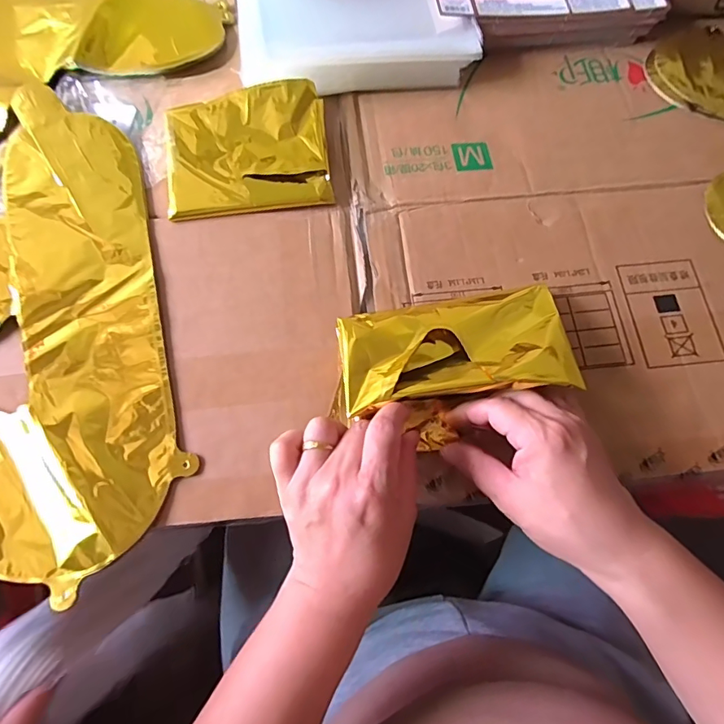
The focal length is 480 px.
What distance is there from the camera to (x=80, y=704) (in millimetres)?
407

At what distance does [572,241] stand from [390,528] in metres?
0.29

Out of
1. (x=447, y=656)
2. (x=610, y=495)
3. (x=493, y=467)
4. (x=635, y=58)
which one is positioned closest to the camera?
(x=610, y=495)

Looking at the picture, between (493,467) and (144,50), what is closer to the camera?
(493,467)

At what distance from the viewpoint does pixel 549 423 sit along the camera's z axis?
28.2 cm

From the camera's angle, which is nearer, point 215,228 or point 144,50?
point 215,228

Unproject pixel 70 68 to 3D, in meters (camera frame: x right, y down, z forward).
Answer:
(-0.284, -0.285, 0.466)

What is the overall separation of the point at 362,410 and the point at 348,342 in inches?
2.18

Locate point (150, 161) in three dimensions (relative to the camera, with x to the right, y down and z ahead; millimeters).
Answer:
(-191, -180, 431)

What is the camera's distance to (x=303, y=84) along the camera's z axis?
44.0 cm

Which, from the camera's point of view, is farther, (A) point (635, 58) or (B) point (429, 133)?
(A) point (635, 58)

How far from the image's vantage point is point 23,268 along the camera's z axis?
38.7cm

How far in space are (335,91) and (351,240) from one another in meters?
0.17

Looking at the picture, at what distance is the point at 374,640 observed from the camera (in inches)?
16.43

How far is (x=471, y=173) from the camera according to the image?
0.43 meters

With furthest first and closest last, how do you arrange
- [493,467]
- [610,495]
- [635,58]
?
[635,58] → [493,467] → [610,495]

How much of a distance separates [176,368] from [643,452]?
35.3 cm

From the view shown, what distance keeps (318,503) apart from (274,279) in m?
0.20

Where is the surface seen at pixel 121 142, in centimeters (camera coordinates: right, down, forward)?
(-21.8, -19.9, 43.4)

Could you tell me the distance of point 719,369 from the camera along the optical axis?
37.5cm

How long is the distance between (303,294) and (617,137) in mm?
336

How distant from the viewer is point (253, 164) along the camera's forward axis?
16.58 inches

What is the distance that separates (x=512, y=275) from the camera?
15.61 inches
